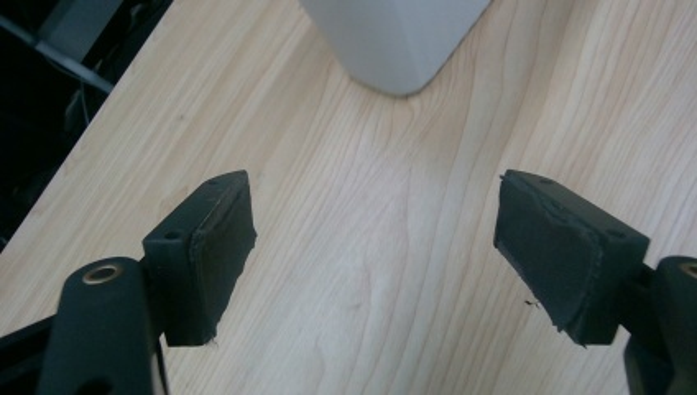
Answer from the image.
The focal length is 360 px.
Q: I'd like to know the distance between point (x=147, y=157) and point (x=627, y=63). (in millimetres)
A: Around 345 millimetres.
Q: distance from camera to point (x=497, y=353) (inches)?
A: That's 6.4 inches.
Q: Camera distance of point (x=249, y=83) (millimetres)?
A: That's 288 millimetres.
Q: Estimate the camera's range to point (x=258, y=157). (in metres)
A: Around 0.258 metres.
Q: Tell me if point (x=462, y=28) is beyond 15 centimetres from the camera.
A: yes
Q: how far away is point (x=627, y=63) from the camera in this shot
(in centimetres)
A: It's 18.0 centimetres away.
